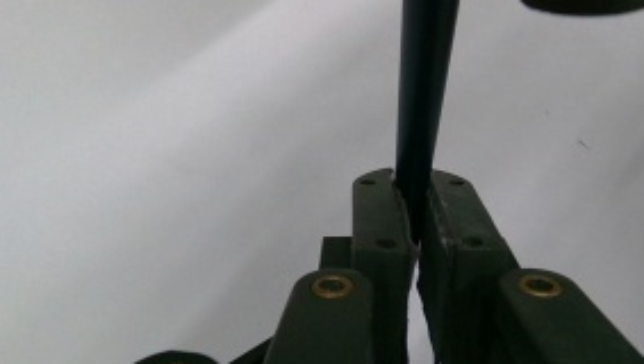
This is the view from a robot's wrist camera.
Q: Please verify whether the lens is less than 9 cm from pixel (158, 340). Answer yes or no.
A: No
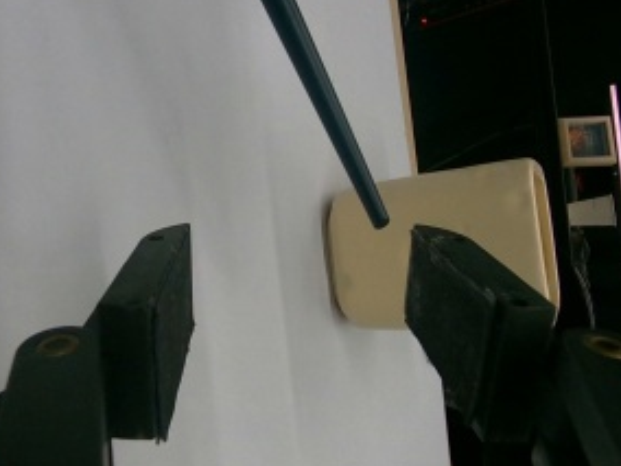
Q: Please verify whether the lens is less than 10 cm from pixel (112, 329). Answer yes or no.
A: Yes
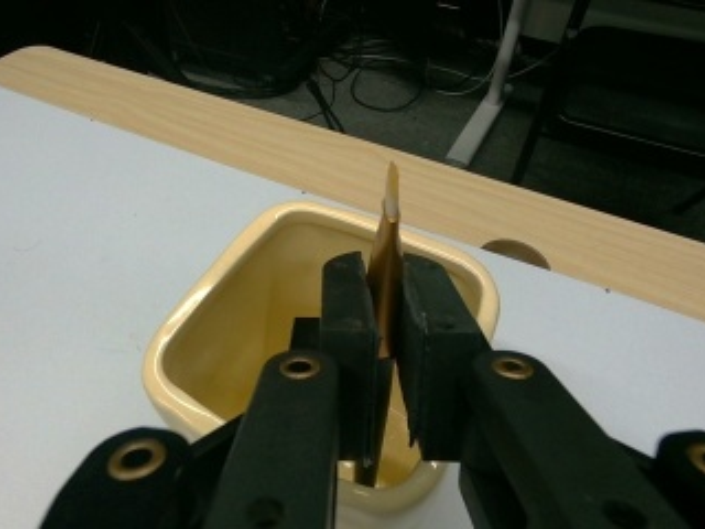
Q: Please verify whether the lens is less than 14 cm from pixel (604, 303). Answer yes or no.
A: No
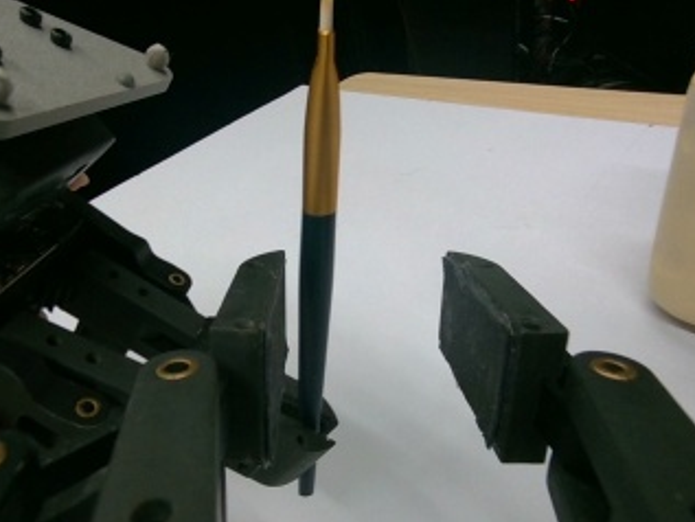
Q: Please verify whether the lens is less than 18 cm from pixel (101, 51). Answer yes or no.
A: Yes
